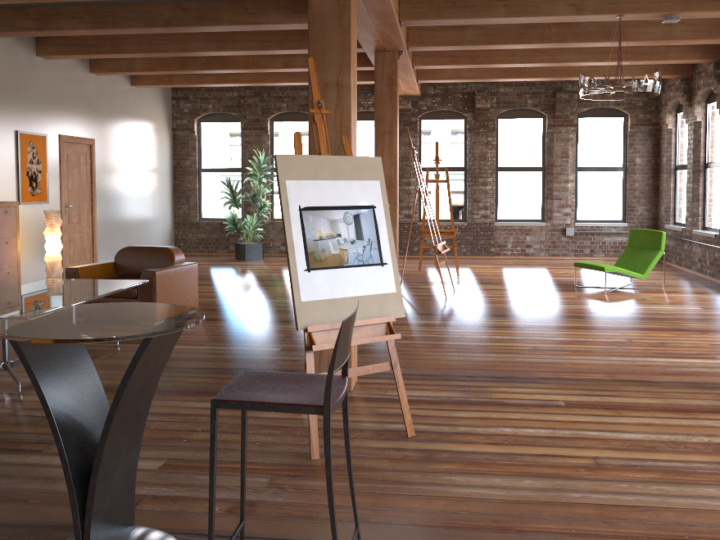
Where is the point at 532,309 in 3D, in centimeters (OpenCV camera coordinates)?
(194, 44, 822)

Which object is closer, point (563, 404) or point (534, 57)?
point (563, 404)

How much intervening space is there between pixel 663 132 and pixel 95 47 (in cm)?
967

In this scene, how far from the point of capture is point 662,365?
569 cm

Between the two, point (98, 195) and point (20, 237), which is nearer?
point (20, 237)

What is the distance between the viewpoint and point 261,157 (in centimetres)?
1345

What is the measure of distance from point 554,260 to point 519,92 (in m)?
3.22

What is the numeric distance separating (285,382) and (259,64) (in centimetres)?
887

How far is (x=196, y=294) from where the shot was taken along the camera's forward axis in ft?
25.8

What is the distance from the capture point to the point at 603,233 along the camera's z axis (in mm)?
13605

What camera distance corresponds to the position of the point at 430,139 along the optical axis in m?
14.0

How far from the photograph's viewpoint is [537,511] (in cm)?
318

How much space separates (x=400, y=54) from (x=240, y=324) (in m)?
4.15

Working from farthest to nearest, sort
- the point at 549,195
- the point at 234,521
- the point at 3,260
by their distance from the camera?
1. the point at 549,195
2. the point at 3,260
3. the point at 234,521

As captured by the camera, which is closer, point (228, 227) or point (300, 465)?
point (300, 465)

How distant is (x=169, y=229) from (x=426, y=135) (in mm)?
5388

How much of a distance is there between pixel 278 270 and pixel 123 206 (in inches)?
115

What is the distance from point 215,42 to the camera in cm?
921

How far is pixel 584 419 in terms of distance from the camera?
14.4 feet

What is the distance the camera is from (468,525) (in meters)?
3.05

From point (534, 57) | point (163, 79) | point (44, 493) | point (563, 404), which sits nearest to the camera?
point (44, 493)

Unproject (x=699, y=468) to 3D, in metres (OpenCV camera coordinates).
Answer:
(1.67, 0.98, 3.65)

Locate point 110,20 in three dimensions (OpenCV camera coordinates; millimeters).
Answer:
(-2749, -2755, 7854)
